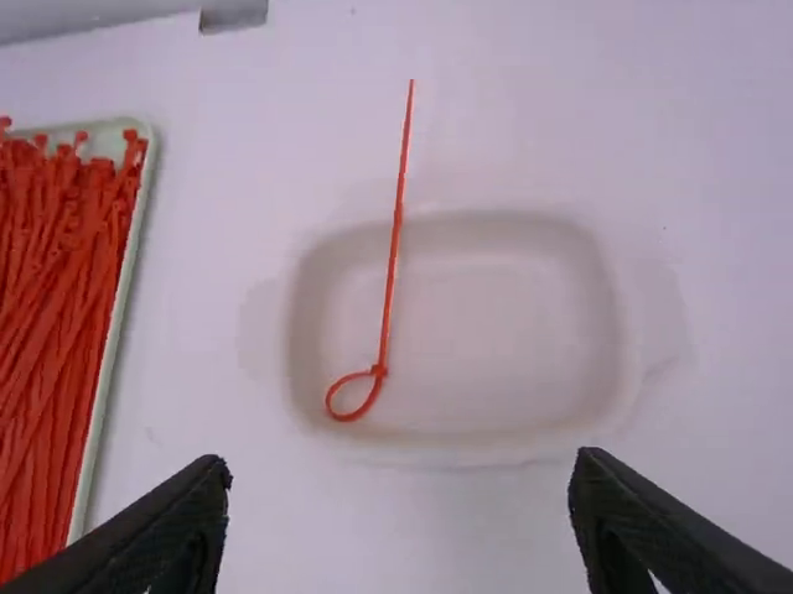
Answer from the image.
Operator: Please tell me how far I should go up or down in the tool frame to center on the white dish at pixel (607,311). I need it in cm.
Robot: For the arm to point straight at the white dish at pixel (607,311), its up/down shift in the gripper's frame is 4.7 centimeters down.
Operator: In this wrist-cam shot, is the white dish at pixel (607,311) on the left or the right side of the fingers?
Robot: Looks like right.
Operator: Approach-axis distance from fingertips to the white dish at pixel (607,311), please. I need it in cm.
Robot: The white dish at pixel (607,311) is 16.6 centimeters ahead.
